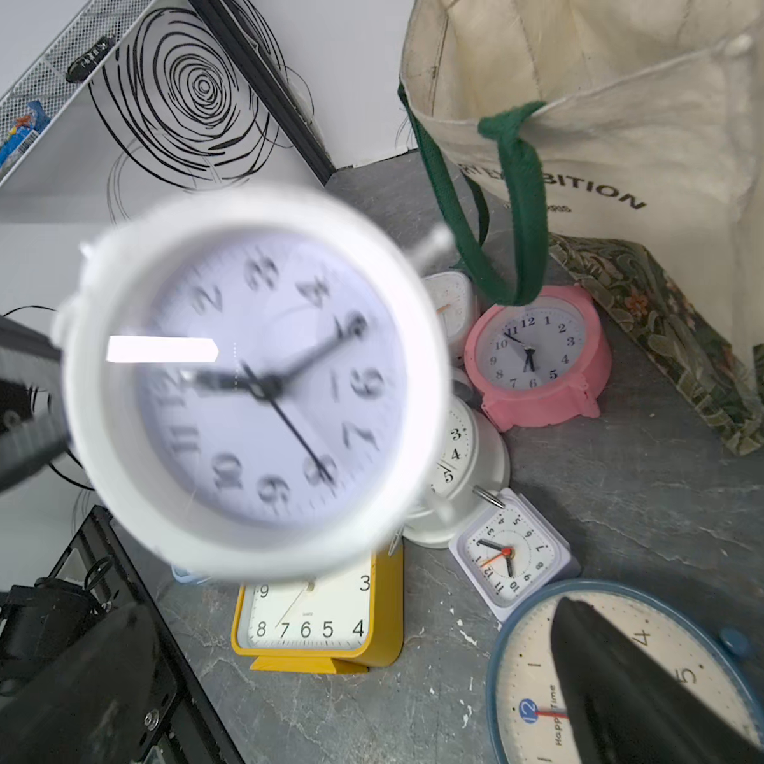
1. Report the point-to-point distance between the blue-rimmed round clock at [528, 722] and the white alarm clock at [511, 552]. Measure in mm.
84 millimetres
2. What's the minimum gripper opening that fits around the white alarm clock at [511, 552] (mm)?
63 millimetres
